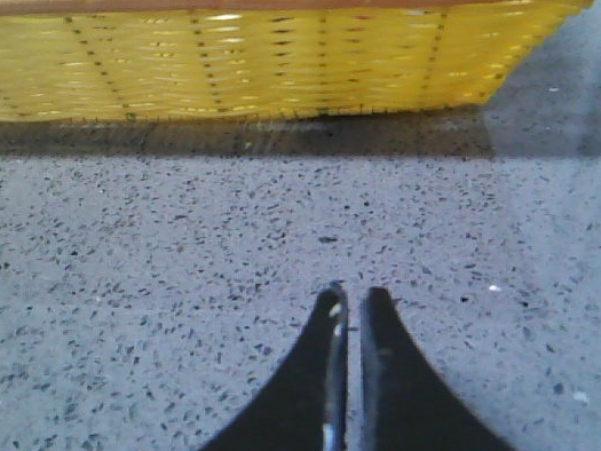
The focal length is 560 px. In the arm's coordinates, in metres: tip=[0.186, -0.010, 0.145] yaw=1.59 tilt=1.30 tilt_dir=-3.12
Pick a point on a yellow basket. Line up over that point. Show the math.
Yellow basket: at (321, 50)
Going straight down, the gripper lands at: (358, 432)
Gap right in the image ≈ -0.006 m
Gap up in the image ≈ 0.107 m
Image right, in the arm's axes = (cos(yaw), sin(yaw)) = (cos(1.59), sin(1.59)) = (-0.019, 1.000)
Image up, in the arm's axes = (-sin(yaw), cos(yaw)) = (-1.000, -0.019)
Move = gap right · image right + gap up · image up = -0.006 · (-0.019, 1.000) + 0.107 · (-1.000, -0.019) = (-0.107, -0.008) m
Goal = tip + move = (0.186, -0.010) + (-0.107, -0.008) = (0.079, -0.018) m
Length of the move = √((-0.107)² + (-0.008)²) = 0.107 m
Already lined up (within 0.02 m)? 0.107 ≥ 0.02, so no
